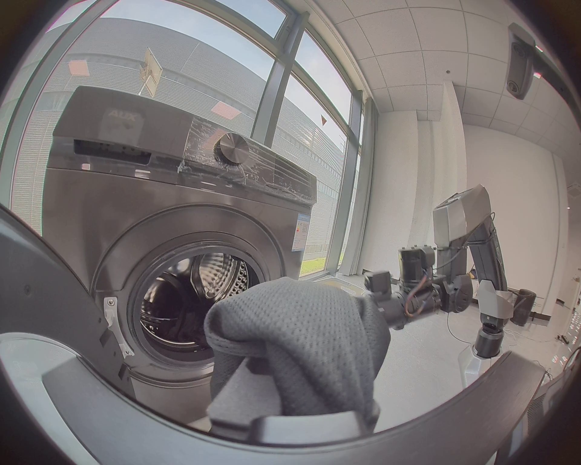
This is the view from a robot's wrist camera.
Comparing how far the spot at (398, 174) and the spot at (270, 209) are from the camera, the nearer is the spot at (270, 209).
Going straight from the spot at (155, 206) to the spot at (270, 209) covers 23cm.
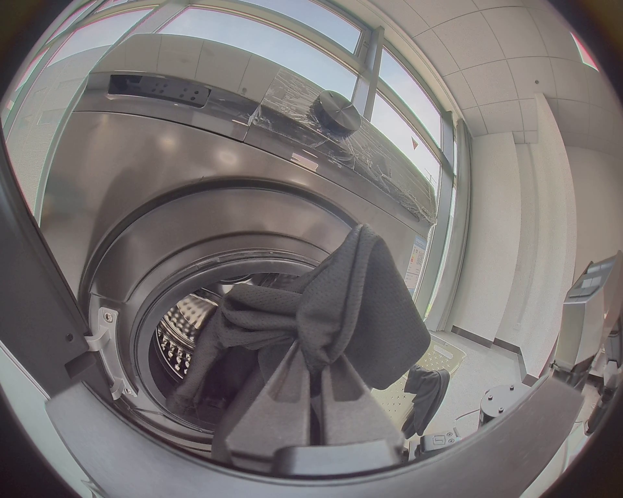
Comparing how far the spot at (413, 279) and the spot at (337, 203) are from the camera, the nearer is the spot at (337, 203).
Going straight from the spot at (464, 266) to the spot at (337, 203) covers 233cm.
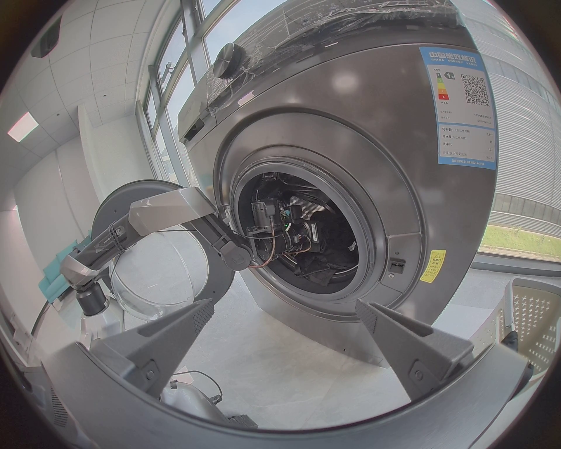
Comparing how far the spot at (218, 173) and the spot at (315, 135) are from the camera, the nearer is the spot at (315, 135).
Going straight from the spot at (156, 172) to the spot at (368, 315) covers 388cm.
